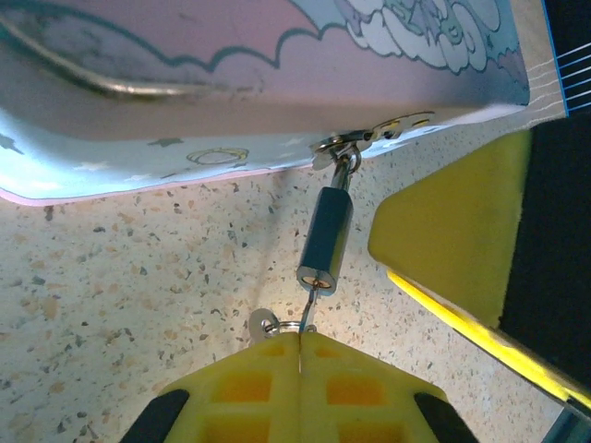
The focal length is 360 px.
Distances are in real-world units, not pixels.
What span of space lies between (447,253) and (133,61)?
0.058 m

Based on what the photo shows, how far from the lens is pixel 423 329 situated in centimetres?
19.7

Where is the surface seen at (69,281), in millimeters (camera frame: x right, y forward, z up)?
(-60, 95, -16)

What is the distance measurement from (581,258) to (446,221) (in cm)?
2.2

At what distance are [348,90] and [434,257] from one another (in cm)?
3.6

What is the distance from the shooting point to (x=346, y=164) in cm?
10.5

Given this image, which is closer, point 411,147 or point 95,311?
point 95,311

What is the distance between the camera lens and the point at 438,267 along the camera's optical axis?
66 millimetres

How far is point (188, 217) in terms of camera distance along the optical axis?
0.391ft

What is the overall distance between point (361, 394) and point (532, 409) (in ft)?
0.935

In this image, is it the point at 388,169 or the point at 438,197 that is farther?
the point at 388,169

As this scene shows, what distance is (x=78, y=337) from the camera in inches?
3.69

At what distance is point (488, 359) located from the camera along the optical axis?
0.791ft

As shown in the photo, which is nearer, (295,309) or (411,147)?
(295,309)

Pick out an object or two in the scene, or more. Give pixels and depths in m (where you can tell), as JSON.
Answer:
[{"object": "padlock", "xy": [325, 240], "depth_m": 0.095}, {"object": "small ring", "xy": [268, 324]}, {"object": "key", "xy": [310, 302]}]

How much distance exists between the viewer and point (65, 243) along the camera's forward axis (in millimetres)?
95

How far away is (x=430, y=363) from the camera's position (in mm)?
196

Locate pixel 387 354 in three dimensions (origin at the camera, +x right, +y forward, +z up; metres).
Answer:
(0.044, 0.173, -0.065)
